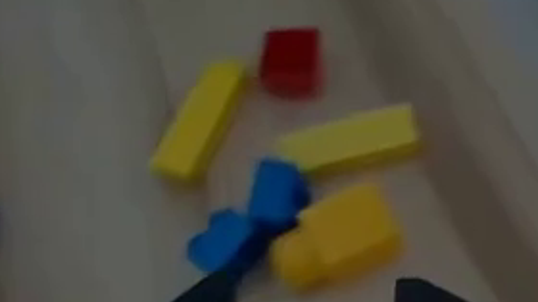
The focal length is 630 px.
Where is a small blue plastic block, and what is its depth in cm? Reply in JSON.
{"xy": [281, 197], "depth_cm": 30.2}
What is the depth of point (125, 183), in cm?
36.0
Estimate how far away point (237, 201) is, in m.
0.341
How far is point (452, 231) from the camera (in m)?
0.310
